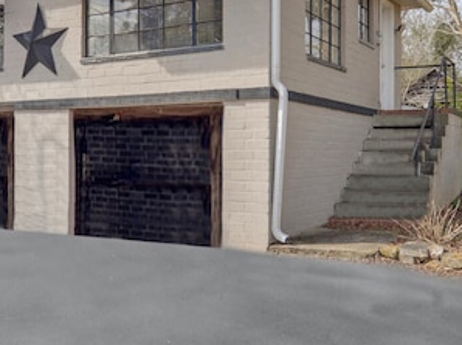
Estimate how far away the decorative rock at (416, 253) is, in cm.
733.6
